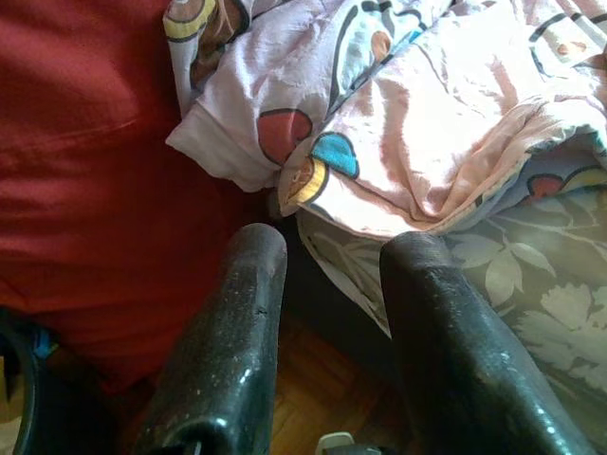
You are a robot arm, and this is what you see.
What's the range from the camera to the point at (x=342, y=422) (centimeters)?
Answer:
60.9 cm
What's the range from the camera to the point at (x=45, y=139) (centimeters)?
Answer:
31.3 cm
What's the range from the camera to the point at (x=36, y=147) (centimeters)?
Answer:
31.3 cm
